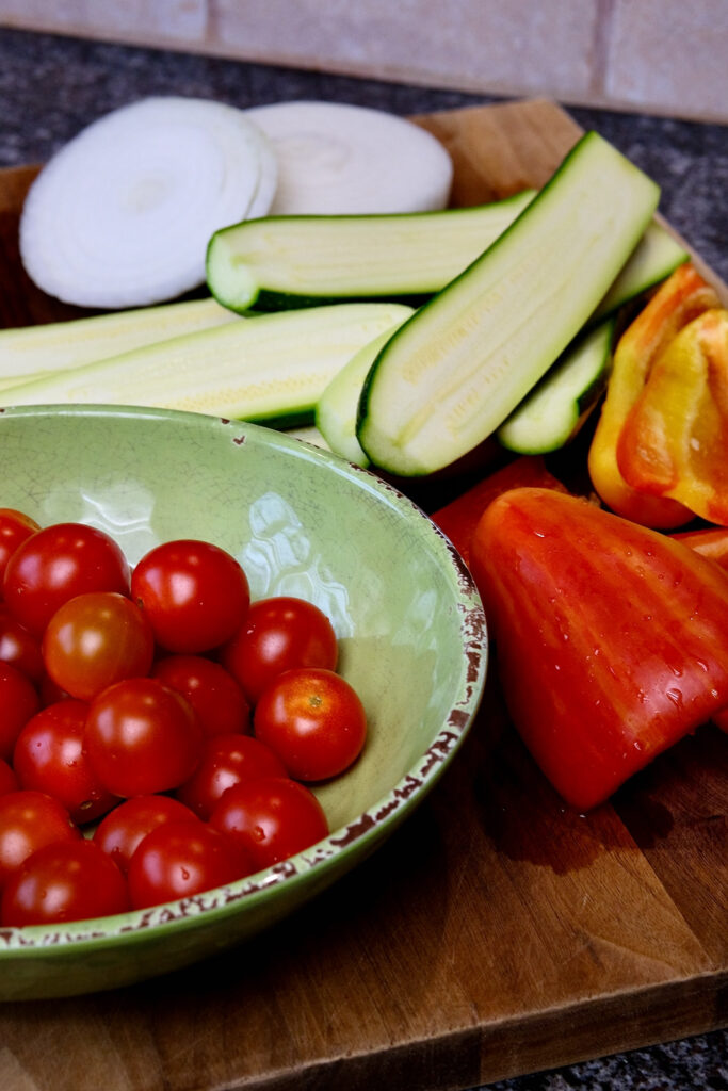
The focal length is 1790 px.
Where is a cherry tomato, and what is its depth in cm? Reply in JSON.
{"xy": [182, 863], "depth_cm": 38.9}
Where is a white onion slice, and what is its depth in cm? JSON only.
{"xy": [142, 200], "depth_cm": 63.7}
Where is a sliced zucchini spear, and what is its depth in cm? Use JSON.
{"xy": [504, 315], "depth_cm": 55.1}
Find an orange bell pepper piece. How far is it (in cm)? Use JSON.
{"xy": [630, 388], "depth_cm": 54.7}
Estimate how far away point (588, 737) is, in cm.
44.4
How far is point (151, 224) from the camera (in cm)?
63.0
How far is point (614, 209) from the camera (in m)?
0.592
